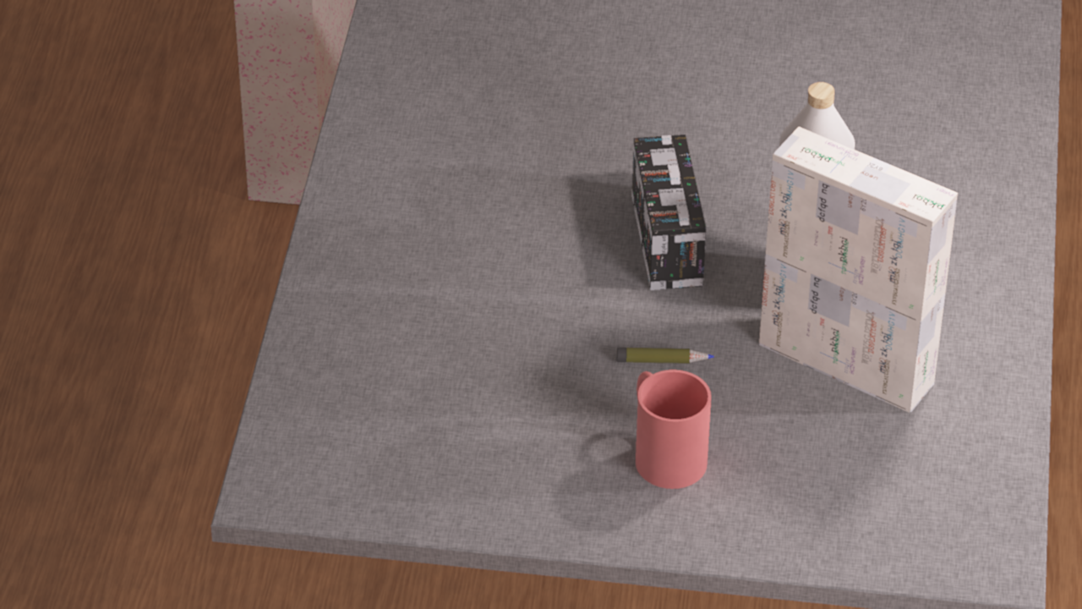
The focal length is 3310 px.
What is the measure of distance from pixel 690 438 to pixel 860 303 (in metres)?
0.26

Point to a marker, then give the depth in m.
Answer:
(659,355), 3.948 m

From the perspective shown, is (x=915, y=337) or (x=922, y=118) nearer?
(x=915, y=337)

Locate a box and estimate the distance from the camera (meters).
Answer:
(669,212), 4.008 meters

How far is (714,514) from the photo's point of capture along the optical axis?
378.2cm

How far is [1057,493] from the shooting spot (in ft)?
15.81

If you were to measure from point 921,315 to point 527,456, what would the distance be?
1.583 ft

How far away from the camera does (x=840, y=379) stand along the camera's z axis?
3936mm

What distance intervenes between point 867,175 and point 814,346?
26.9 cm

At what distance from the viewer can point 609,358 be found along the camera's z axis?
3.97m

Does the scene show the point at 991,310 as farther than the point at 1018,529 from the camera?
Yes

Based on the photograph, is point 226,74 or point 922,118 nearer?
point 922,118

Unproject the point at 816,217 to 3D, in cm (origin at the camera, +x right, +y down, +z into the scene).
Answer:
(31.6, -9.9, 379.6)

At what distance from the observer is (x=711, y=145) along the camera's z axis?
425.1 centimetres

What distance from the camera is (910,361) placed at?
3848 millimetres

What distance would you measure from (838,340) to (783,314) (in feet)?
0.25

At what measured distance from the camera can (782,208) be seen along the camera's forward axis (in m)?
3.82

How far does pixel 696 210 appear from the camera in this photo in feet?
13.16

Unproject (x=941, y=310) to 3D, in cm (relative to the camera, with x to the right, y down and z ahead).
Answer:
(46.5, 0.7, 384.8)
